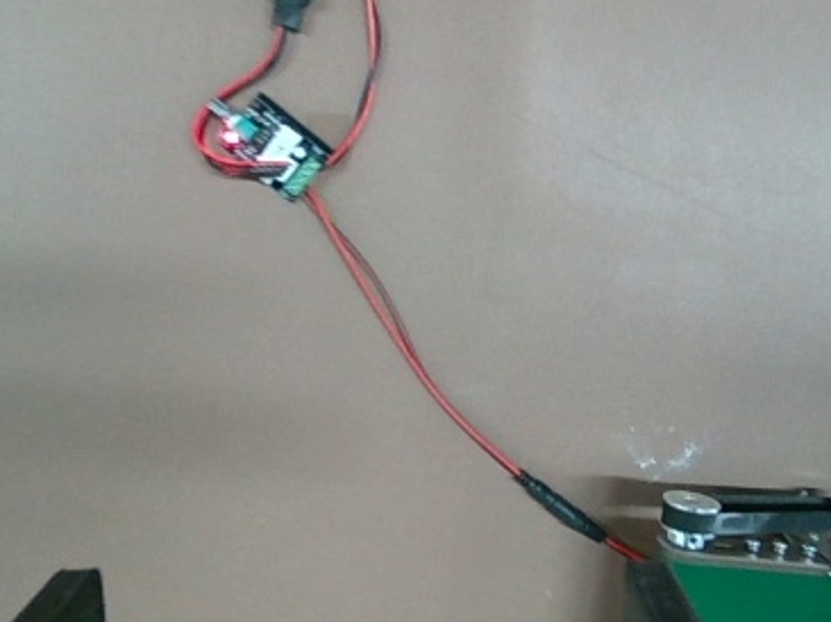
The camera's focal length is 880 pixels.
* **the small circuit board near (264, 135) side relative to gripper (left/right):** Left
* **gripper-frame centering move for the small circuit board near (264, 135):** Left by 7.2 centimeters, up by 9.7 centimeters
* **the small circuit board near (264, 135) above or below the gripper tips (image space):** Above
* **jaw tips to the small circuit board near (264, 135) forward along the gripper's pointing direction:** 29.4 centimeters
